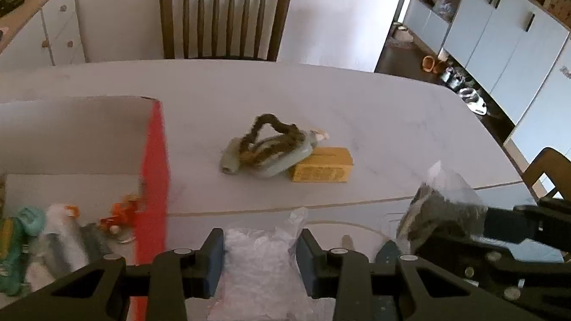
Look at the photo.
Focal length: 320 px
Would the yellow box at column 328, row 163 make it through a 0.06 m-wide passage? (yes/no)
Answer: Yes.
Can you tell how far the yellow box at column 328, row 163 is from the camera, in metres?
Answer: 0.361 m.
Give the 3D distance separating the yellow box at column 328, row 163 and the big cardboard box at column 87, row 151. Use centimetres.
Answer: 27.2 cm.
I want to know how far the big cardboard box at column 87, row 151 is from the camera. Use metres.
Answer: 0.313 m.
